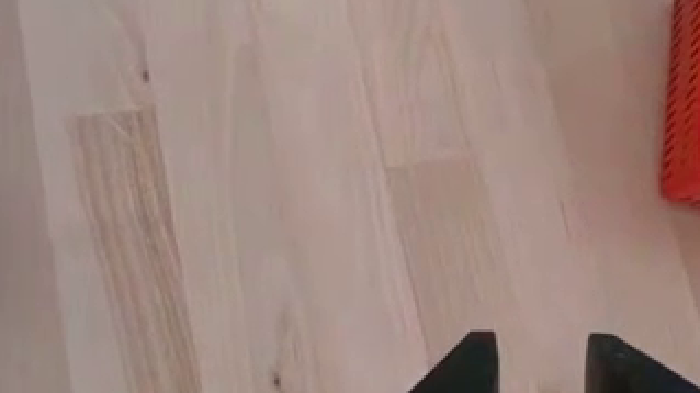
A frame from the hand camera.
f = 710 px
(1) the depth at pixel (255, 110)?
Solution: 33.8 centimetres
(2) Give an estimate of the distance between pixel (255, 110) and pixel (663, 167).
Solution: 20.2 centimetres
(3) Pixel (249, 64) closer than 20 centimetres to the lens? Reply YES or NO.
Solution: NO
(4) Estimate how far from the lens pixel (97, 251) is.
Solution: 31.3 centimetres
